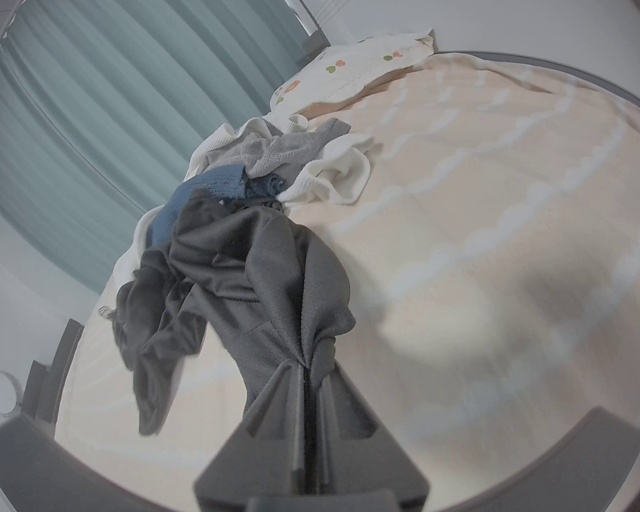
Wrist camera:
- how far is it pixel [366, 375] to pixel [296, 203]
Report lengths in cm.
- roughly 19.6cm
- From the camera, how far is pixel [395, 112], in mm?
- roughly 269mm
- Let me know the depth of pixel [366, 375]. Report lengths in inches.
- roughly 4.2in
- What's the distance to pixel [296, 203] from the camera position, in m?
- roughly 0.244m
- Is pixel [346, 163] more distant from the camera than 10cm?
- yes
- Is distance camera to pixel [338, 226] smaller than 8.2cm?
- no
